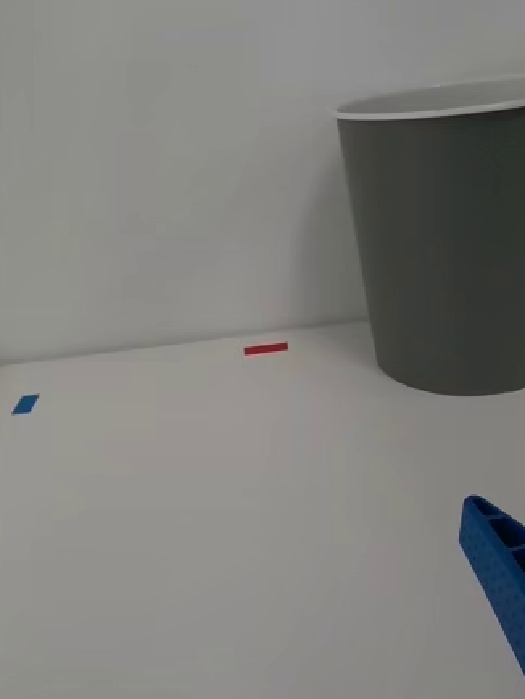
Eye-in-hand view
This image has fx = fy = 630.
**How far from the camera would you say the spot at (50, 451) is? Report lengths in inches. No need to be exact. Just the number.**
21

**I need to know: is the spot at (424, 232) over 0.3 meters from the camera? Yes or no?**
yes

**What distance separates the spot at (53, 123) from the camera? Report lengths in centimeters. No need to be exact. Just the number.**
60

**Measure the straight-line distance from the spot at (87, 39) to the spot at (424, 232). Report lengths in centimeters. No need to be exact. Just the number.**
36

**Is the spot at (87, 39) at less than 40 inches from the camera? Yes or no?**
yes

